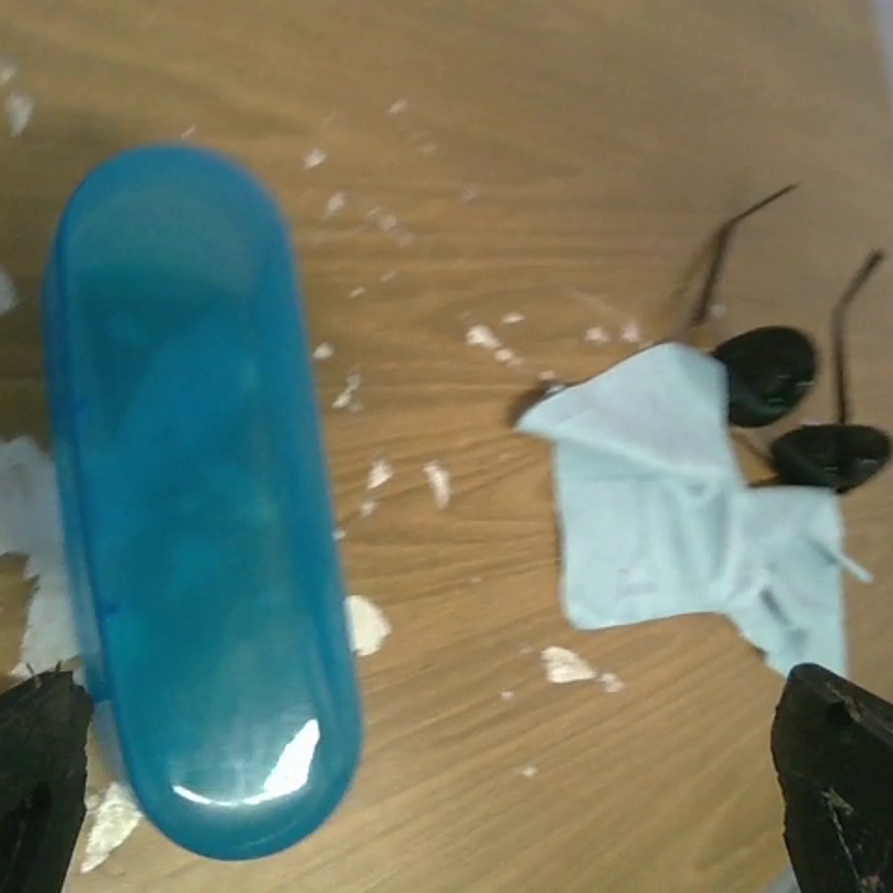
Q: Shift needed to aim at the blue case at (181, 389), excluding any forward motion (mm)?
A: left: 53; up: 17
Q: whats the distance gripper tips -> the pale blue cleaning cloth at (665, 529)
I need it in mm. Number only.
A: 245
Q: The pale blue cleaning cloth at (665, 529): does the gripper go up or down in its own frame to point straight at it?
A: down
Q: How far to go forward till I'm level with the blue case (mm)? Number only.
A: 75
